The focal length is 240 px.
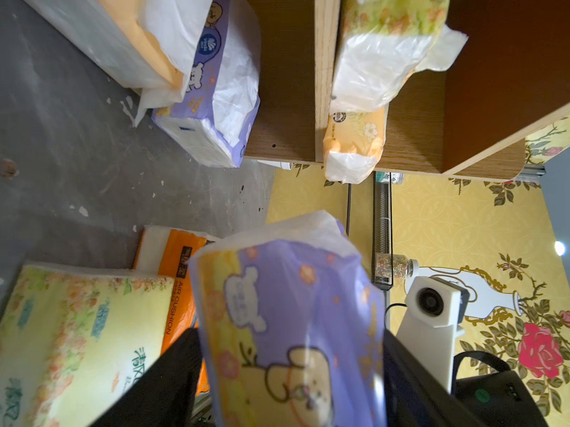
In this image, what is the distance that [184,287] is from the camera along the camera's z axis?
0.22 m

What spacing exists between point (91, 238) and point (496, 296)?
3.220 ft

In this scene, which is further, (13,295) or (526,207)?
(526,207)

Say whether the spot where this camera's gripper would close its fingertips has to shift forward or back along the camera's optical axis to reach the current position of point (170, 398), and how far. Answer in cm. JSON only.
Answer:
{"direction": "back", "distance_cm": 2.2}

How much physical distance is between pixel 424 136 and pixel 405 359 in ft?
0.93

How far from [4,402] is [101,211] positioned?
114mm

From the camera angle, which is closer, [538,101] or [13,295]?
[13,295]

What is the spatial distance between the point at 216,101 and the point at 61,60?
97mm

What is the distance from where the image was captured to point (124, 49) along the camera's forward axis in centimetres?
12.9

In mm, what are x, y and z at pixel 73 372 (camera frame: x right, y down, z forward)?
(-114, 80, 130)

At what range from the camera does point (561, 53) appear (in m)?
0.15

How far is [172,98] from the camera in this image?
0.517 feet

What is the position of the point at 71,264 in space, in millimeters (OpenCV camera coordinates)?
(-154, 34, 172)

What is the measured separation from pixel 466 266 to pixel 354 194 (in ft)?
1.34

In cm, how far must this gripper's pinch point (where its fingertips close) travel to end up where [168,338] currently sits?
15.9

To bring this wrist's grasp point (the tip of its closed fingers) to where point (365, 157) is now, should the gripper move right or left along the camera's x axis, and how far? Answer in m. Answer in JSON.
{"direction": "right", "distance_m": 0.071}

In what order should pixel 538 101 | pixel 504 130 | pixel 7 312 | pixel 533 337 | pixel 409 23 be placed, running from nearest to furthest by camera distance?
1. pixel 409 23
2. pixel 7 312
3. pixel 538 101
4. pixel 504 130
5. pixel 533 337

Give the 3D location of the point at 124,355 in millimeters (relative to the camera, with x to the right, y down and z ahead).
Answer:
(-109, 90, 163)

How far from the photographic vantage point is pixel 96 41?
12.6cm

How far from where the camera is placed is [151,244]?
231 millimetres

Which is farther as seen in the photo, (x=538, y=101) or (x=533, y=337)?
(x=533, y=337)

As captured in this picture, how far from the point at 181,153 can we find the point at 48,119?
5.71 inches

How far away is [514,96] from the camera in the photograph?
185mm

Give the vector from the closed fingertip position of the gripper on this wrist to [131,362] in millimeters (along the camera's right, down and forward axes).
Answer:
(-108, 50, 73)

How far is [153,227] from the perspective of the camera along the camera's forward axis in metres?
0.24

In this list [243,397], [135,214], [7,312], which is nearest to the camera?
[243,397]

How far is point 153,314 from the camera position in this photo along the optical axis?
0.19 m
